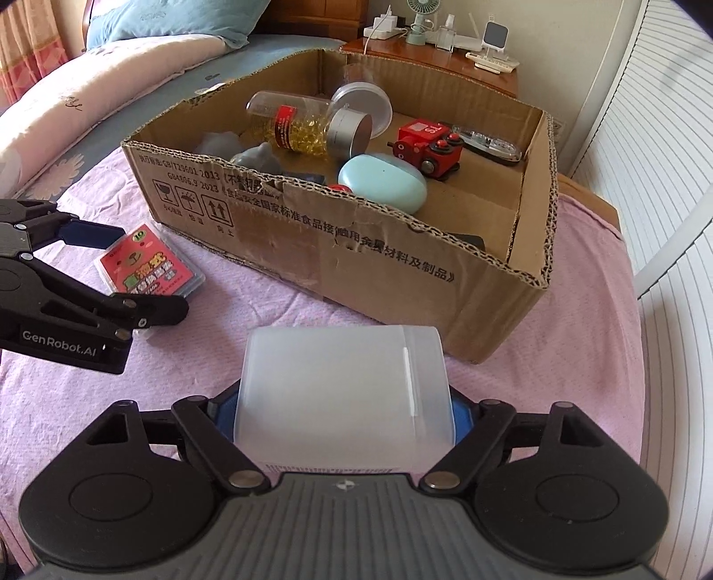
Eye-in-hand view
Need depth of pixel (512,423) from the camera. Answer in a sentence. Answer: The camera is 78 millimetres from pixel (512,423).
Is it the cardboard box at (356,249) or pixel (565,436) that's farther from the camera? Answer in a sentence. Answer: The cardboard box at (356,249) is farther.
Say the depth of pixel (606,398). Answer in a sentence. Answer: It's about 160 millimetres away.
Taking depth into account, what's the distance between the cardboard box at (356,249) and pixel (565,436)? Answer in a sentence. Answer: That's roughly 107 millimetres.
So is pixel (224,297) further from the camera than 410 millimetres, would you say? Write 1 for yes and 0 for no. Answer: 0
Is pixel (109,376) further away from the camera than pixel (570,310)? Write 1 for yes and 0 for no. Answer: 0
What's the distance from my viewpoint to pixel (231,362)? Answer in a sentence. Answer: Pixel (231,362) sits about 169 millimetres away.
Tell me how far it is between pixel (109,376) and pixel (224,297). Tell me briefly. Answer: Just about 88 millimetres.
